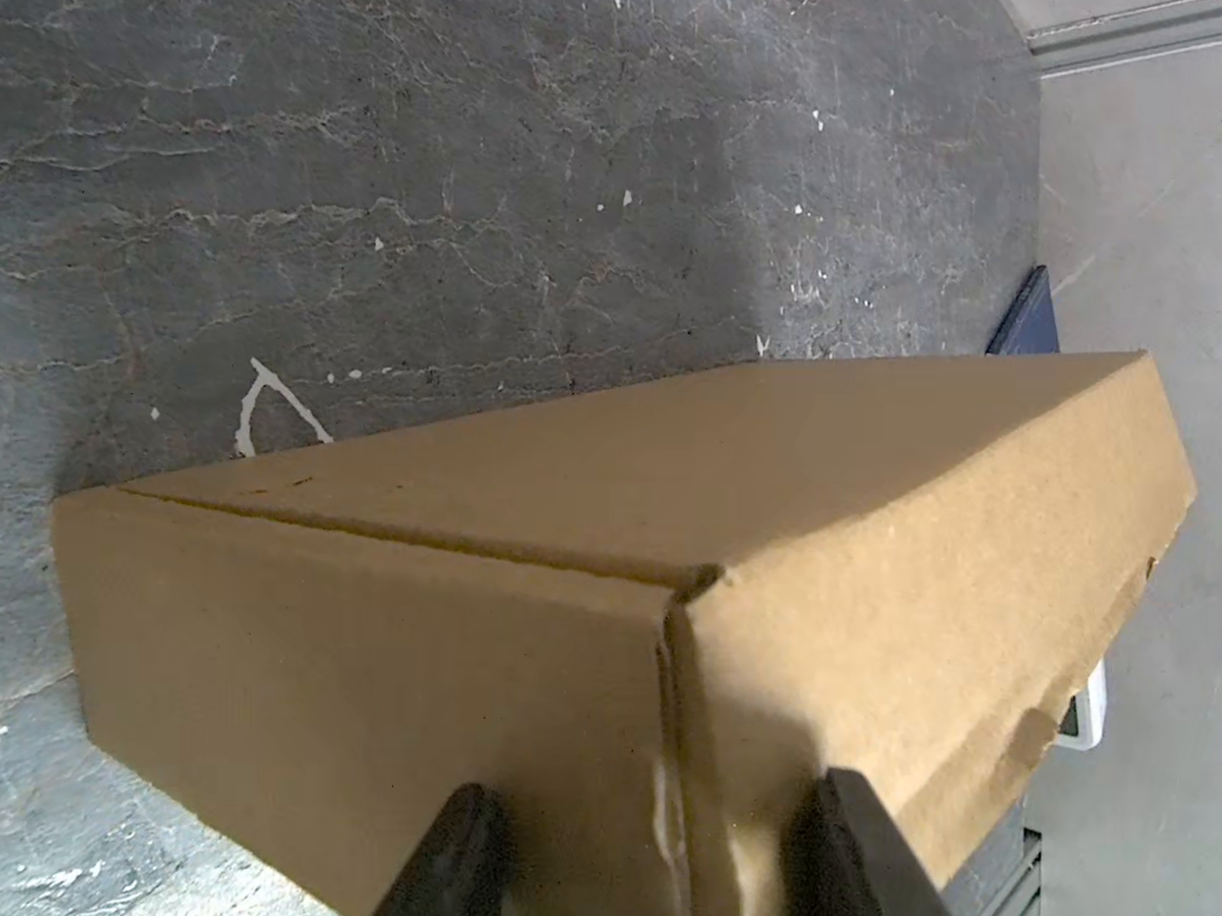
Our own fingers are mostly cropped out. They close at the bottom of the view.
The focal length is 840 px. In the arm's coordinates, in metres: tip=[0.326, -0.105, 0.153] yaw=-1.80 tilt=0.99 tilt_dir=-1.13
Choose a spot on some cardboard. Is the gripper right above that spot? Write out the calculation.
Cardboard: pixel (644, 599)
Spot straight below the gripper: (648, 841)
Offset right in the picture ≈ -0.012 m
Offset up in the picture ≈ 0.028 m
Picture right, in the arm's axes = (cos(yaw), sin(yaw)) = (cos(-1.80), sin(-1.80)) = (-0.227, -0.974)
Picture up, in the arm's axes = (-sin(yaw), cos(yaw)) = (0.974, -0.227)
Move = offset right * picture right + offset up * picture up = -0.012 * (-0.227, -0.974) + 0.028 * (0.974, -0.227) = (0.030, 0.005) m
Goal = tip + move = (0.326, -0.105) + (0.030, 0.005) = (0.356, -0.100) m
Length of the move = sqrt(0.030^2 + 0.005^2) = 0.030 m
Lined up (within 0.02 m)? 0.030 >= 0.02, so no
